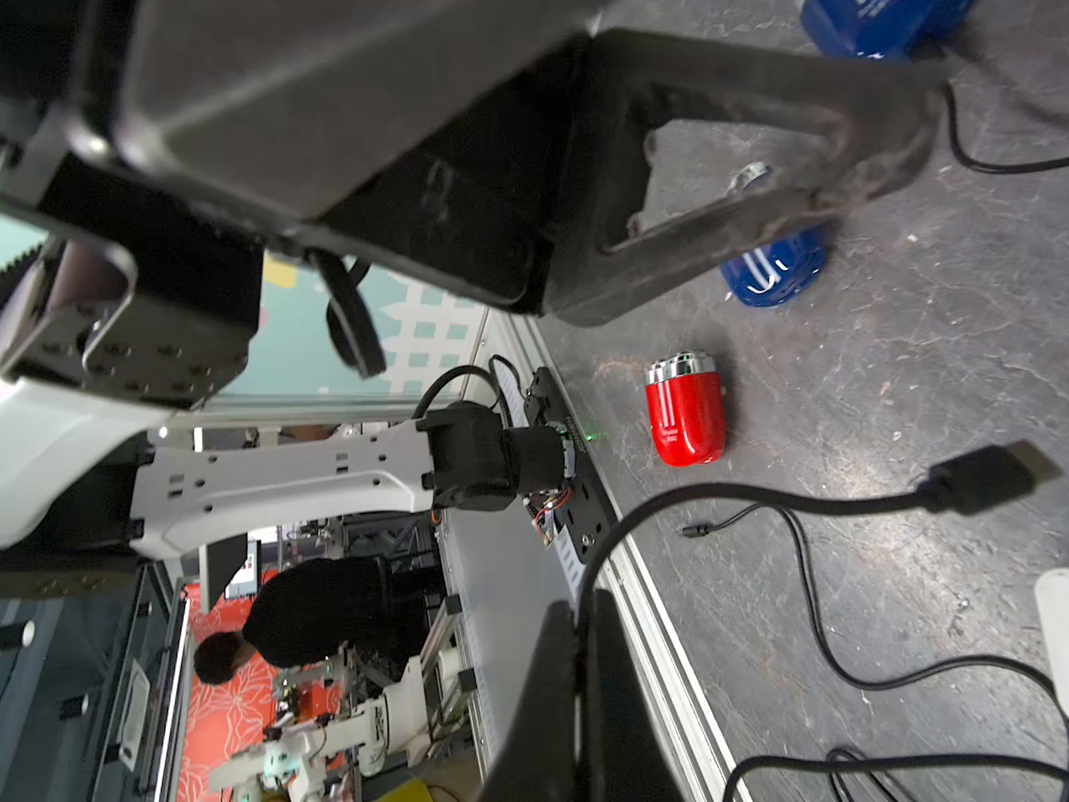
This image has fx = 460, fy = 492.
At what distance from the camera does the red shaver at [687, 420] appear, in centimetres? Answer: 29.8 centimetres
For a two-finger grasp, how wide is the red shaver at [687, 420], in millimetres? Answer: 49 millimetres
